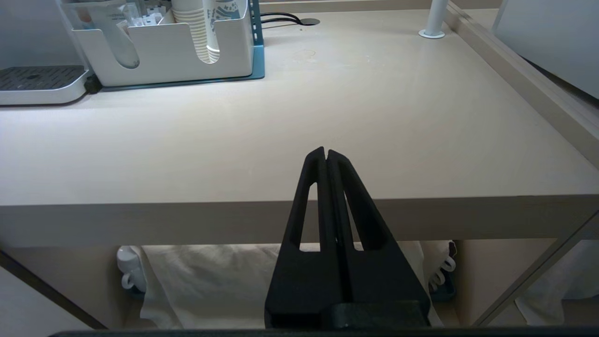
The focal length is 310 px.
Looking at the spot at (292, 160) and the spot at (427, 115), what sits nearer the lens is the spot at (292, 160).
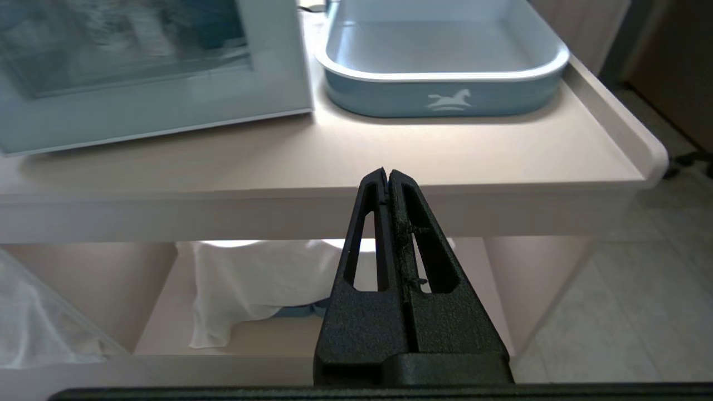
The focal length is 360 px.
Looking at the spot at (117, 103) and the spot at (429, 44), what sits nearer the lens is the spot at (117, 103).
